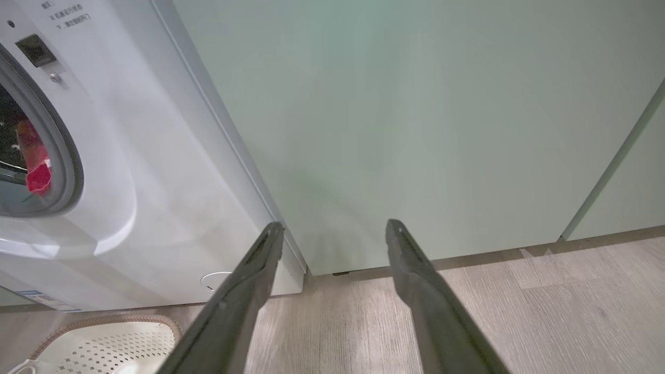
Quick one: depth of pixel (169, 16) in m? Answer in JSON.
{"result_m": 0.187}

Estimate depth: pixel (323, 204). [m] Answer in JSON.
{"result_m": 0.316}

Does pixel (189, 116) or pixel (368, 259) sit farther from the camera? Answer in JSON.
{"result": "pixel (368, 259)"}

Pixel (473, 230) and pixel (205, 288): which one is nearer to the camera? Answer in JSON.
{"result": "pixel (473, 230)"}

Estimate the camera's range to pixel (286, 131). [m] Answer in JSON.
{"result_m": 0.240}

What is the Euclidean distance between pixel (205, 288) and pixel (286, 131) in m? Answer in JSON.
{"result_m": 0.370}

